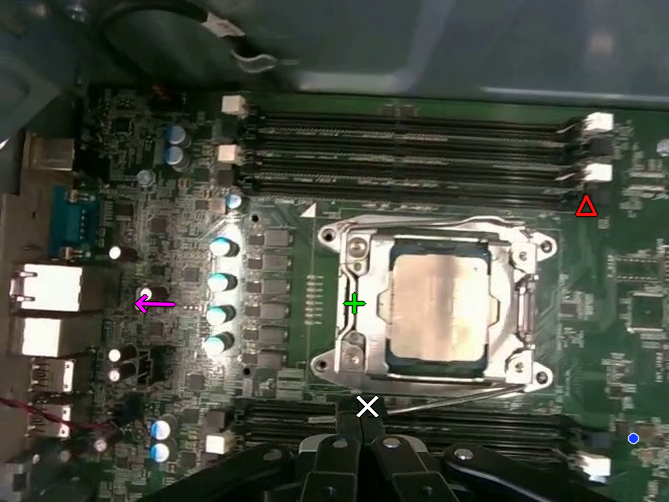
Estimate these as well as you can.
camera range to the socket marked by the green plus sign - 0.176 m
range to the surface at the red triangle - 0.181 m
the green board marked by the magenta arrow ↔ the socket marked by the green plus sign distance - 0.094 m
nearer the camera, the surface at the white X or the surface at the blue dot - The surface at the white X
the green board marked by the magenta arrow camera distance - 0.179 m
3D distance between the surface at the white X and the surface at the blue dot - 0.124 m
